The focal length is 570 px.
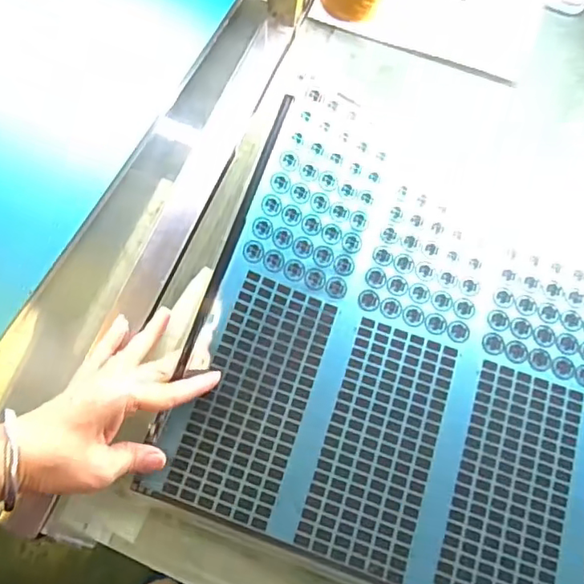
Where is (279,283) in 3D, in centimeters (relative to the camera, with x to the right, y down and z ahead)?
(-1.0, -0.7, 44.9)

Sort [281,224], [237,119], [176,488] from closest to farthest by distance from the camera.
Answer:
[176,488]
[281,224]
[237,119]

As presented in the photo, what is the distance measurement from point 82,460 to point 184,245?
189 mm

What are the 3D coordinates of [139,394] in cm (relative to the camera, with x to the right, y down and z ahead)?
(-10.2, 6.8, 37.7)

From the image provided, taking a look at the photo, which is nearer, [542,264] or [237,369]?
[237,369]

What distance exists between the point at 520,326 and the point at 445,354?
0.066 meters

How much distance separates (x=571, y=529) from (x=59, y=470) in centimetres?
35.3

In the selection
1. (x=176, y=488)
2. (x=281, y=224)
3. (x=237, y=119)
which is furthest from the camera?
(x=237, y=119)

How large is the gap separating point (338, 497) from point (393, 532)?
0.044 meters

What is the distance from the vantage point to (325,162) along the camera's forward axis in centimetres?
46.7

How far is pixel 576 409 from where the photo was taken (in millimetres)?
452

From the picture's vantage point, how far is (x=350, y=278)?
464mm

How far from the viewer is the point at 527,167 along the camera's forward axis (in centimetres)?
52.2

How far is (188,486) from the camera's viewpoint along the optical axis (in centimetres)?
41.0

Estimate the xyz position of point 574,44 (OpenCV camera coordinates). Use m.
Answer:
(0.279, -0.246, 0.569)

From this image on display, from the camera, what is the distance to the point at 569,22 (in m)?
0.571

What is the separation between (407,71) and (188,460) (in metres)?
0.403

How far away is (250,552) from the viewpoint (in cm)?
40.4

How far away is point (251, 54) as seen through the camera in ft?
1.727

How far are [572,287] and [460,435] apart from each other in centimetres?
16.0

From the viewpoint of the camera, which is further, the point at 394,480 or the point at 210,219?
the point at 210,219

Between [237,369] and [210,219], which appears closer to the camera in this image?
[237,369]

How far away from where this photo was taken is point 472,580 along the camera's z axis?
0.409 m
